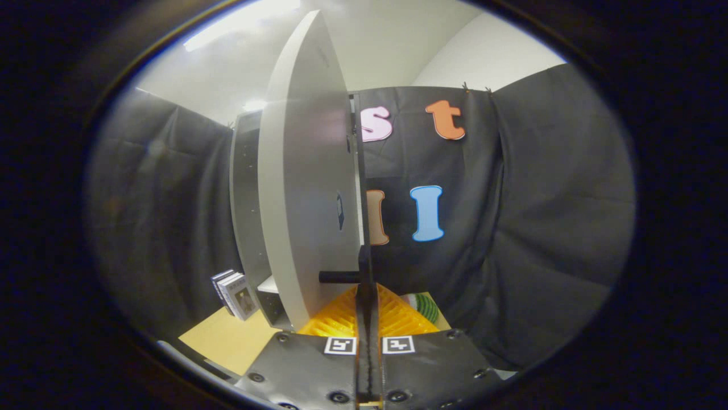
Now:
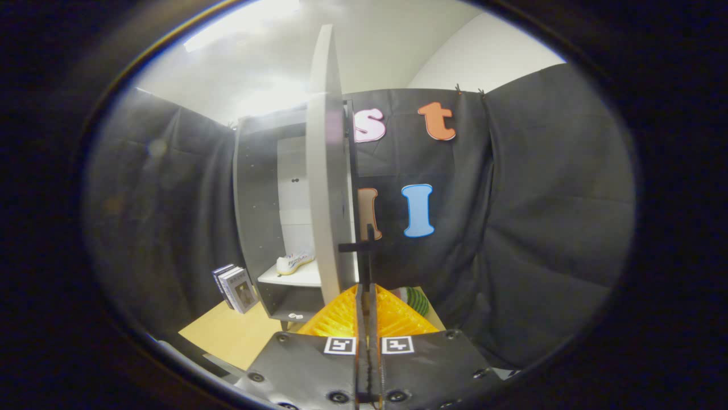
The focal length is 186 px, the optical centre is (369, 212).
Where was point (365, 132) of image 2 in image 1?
[371, 131]
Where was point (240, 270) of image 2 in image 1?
[239, 276]
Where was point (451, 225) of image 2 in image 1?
[461, 228]
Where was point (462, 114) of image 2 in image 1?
[471, 113]
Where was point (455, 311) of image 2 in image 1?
[463, 315]
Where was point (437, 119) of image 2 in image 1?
[445, 118]
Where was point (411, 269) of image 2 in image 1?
[420, 274]
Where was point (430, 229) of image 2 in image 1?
[439, 232]
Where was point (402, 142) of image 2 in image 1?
[409, 141]
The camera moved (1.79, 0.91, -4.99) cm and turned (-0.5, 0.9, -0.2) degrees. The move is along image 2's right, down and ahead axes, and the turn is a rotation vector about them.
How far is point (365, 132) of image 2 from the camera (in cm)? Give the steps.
Match in image 1: (371, 131)
Lens distortion: too large to triangulate
Depth by eye ≈ 96.7 cm
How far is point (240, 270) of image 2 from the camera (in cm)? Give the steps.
Match in image 1: (239, 276)
Lens distortion: too large to triangulate
Depth by eye ≈ 71.1 cm
